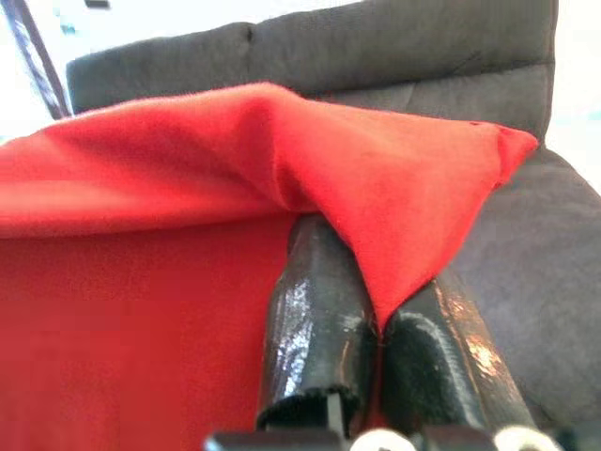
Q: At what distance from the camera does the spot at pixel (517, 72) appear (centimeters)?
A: ~83.8 cm
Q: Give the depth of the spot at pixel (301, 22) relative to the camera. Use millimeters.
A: ~911 mm
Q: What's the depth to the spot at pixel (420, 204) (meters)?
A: ~0.060 m
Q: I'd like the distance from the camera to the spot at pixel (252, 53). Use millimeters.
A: ~982 mm
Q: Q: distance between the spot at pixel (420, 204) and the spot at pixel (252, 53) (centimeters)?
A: ~102.7 cm
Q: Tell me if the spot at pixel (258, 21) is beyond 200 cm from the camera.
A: no
